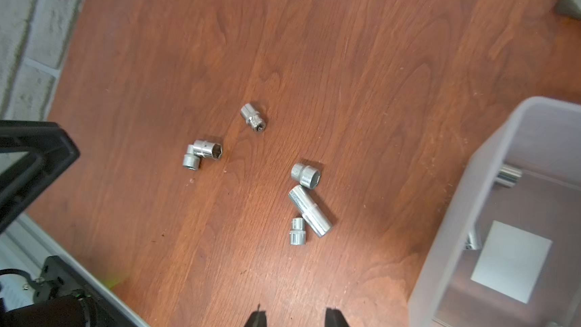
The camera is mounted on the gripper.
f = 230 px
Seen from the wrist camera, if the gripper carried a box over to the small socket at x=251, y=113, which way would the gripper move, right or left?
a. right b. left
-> b.
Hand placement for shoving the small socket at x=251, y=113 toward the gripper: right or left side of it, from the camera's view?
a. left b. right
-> a.
